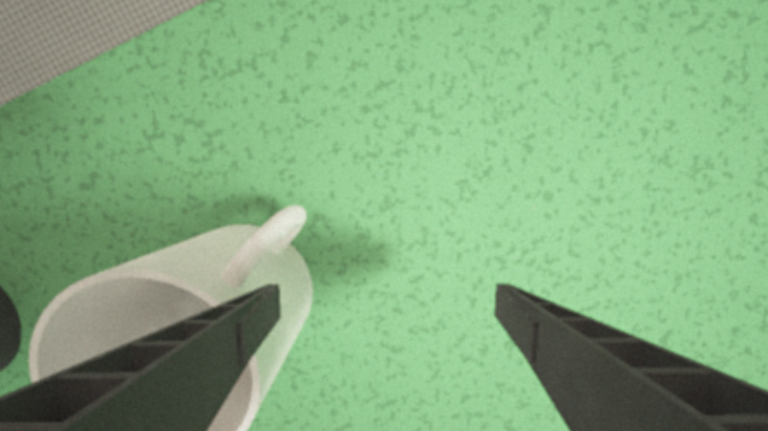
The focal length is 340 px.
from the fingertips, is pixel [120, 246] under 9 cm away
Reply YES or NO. NO
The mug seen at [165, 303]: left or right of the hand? left
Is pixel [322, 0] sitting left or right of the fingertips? left
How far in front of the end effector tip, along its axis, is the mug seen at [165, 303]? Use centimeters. 6.7 cm
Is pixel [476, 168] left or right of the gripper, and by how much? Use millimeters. right 58 mm
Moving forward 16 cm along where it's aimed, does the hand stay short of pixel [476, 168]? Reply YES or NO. NO
